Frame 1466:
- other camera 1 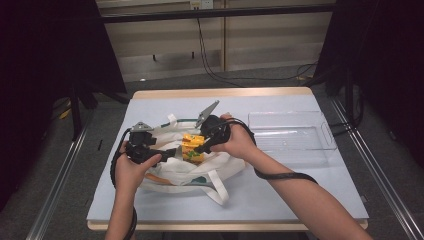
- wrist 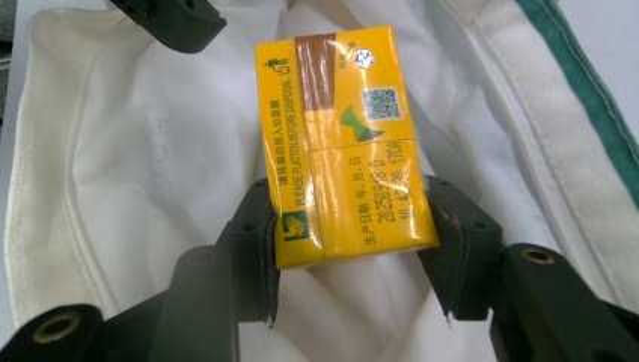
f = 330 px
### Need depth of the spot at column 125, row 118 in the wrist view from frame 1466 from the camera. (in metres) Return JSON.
{"estimate_m": 0.147}

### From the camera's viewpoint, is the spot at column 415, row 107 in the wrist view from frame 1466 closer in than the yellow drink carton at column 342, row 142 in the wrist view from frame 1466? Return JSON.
{"estimate": false}

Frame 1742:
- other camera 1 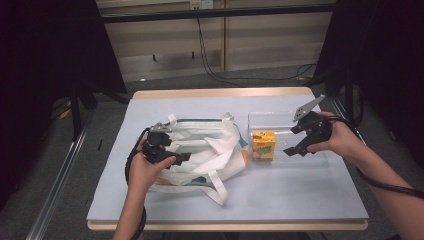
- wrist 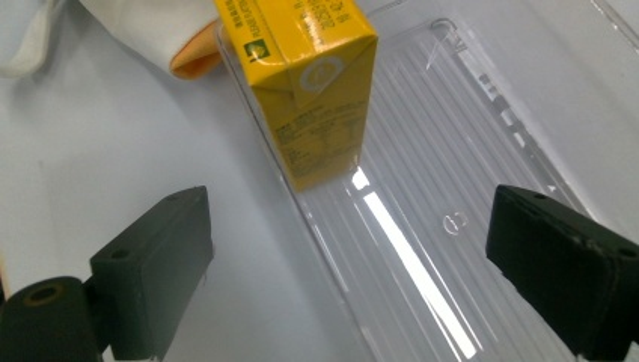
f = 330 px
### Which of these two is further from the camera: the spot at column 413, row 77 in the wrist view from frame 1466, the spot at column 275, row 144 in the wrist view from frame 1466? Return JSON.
{"estimate": "spot at column 413, row 77 in the wrist view from frame 1466"}

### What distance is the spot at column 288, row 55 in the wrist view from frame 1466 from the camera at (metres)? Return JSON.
{"estimate_m": 0.091}

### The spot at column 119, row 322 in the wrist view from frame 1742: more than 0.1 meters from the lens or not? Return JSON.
{"estimate": false}

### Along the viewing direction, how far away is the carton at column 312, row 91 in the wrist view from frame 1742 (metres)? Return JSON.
{"estimate_m": 0.106}

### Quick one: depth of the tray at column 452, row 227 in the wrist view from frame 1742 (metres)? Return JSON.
{"estimate_m": 0.190}

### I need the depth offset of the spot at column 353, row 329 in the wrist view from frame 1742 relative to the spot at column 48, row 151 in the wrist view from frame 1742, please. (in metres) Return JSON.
{"estimate_m": -0.037}

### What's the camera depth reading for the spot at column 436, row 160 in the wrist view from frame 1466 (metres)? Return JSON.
{"estimate_m": 0.171}

